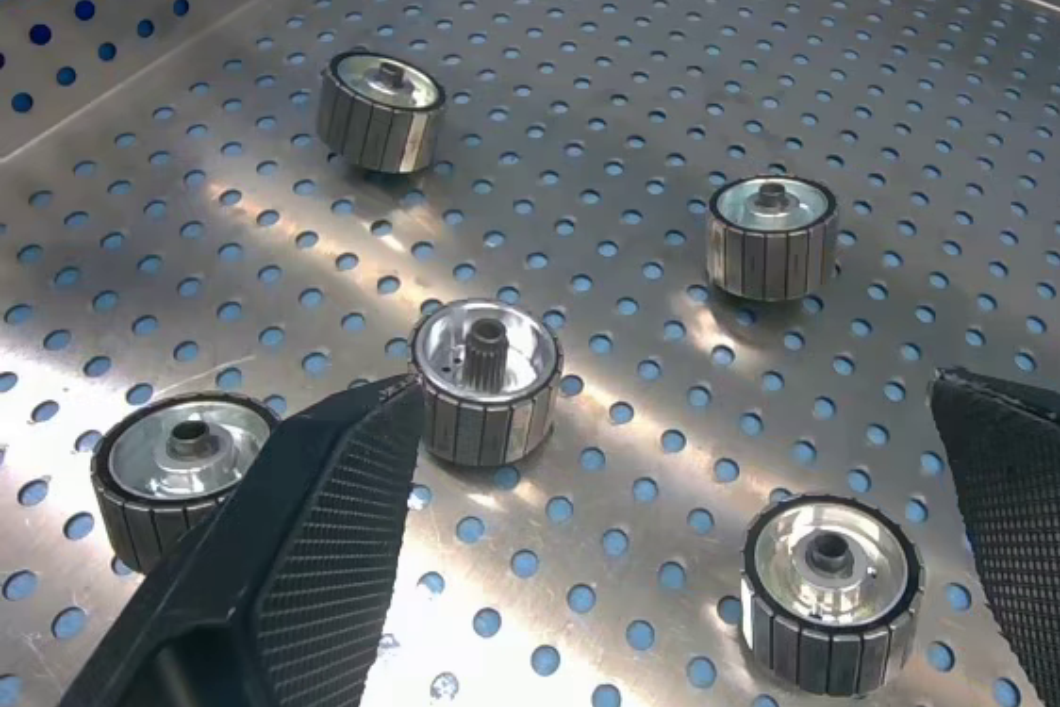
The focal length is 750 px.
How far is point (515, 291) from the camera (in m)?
0.233
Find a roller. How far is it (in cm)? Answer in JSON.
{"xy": [828, 587], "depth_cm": 16.3}
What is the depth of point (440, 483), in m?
0.193
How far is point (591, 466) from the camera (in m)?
0.201
